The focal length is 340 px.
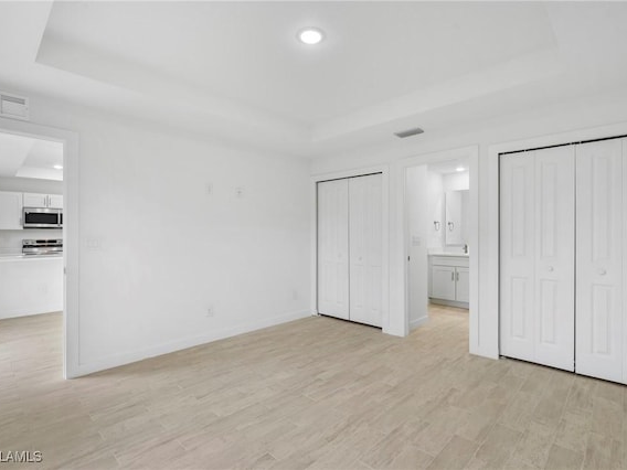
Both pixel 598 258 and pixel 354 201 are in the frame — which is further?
pixel 354 201

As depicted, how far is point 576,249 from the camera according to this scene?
3132 millimetres

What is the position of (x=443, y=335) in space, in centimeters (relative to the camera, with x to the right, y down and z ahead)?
(170, 133, 439)

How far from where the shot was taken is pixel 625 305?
289cm

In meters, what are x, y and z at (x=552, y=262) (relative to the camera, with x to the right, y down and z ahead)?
(2.35, 0.27, 3.27)

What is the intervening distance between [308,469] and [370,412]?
2.52ft

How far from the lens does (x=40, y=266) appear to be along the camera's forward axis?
5.86 metres

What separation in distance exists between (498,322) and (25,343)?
5.64m

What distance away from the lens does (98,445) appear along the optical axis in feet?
7.18

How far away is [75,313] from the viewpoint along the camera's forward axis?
3.25 meters

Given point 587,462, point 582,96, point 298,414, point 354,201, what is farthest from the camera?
point 354,201

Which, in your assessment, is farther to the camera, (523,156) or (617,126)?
(523,156)

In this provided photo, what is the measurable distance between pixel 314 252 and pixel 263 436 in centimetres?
350

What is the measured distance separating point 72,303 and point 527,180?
183 inches

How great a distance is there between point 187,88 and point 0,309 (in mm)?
5074

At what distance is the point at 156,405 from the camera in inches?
106

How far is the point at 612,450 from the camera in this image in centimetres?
205

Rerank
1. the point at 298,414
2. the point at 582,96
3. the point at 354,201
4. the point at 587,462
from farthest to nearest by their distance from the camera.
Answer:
1. the point at 354,201
2. the point at 582,96
3. the point at 298,414
4. the point at 587,462

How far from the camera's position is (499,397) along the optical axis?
2728 mm

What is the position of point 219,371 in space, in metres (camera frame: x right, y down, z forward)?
(-0.93, 1.35, 3.34)

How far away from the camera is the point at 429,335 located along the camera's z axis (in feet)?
14.4

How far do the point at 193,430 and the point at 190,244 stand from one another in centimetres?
226

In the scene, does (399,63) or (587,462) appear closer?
(587,462)
